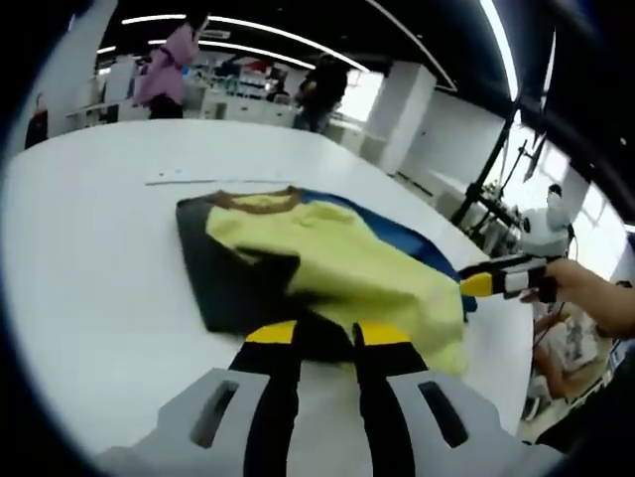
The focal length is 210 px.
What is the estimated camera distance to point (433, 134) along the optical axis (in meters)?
4.139

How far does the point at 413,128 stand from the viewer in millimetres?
3934

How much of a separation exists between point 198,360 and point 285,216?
202 millimetres

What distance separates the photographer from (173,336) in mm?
110

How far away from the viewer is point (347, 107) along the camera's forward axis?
15.233ft

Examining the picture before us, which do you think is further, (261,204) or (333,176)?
(333,176)

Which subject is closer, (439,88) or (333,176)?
(333,176)

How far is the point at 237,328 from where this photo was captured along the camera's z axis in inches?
5.42

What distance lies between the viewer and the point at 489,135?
3106 mm

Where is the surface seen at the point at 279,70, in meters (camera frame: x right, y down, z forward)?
(-1.141, -3.984, 3.907)

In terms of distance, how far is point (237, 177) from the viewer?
33.8 centimetres

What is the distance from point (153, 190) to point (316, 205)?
0.810ft

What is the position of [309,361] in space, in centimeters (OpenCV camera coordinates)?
(-1.3, 9.6, 13.8)

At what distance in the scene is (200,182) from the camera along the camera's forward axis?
286 mm

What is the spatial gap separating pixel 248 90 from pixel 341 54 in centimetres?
266.8

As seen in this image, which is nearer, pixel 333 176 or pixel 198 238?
pixel 198 238

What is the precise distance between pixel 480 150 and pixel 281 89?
4427 millimetres

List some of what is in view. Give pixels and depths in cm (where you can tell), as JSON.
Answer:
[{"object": "brown collar", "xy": [256, 202], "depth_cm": 28.4}, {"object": "white tabletop", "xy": [89, 257]}]
